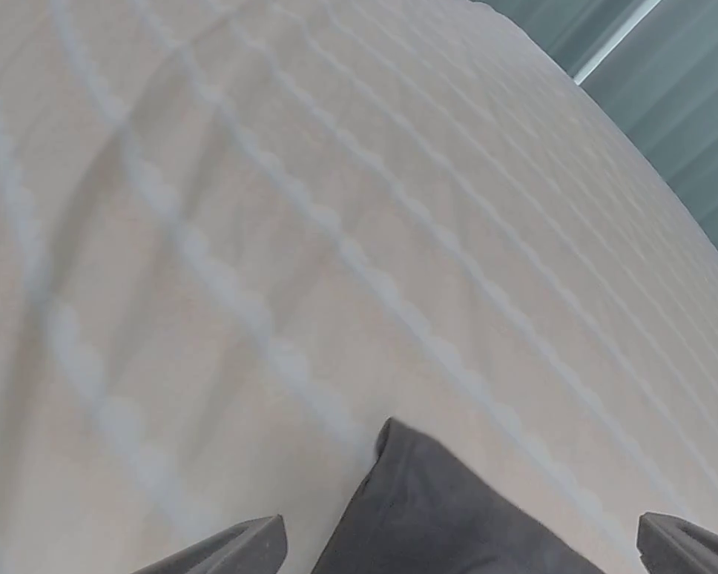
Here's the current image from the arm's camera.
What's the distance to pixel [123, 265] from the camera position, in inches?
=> Approx. 7.3 in.
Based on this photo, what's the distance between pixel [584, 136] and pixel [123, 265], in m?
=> Approx. 0.714 m.
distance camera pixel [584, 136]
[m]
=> Approx. 0.603 m.
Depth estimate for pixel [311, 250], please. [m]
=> Approx. 0.231 m.
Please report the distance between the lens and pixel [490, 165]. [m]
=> Approx. 0.376 m.
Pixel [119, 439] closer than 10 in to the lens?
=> Yes.
